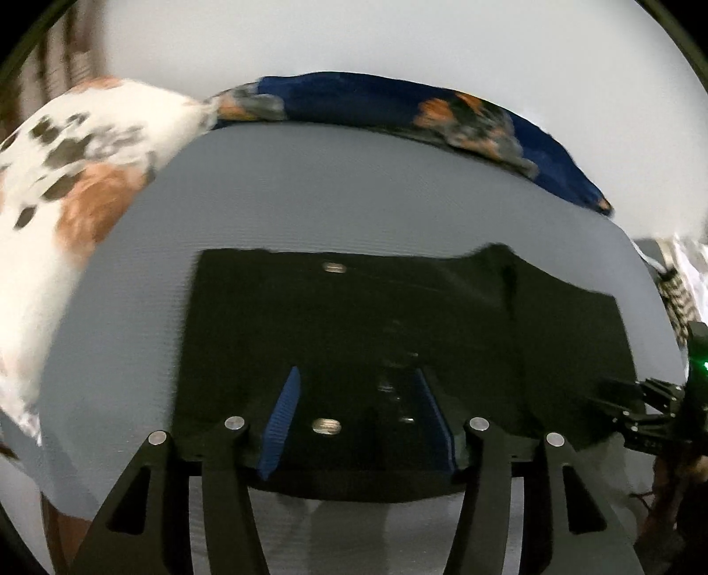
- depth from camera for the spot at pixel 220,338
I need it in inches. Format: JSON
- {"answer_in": 6.3}
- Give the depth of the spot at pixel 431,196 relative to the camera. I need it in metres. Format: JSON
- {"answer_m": 0.346}
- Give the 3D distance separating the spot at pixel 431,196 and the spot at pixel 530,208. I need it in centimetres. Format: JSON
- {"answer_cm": 21.9}
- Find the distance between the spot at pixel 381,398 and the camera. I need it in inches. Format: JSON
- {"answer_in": 6.7}
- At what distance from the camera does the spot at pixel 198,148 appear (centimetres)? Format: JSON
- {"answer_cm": 35.7}
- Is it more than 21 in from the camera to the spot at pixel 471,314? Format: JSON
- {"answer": false}
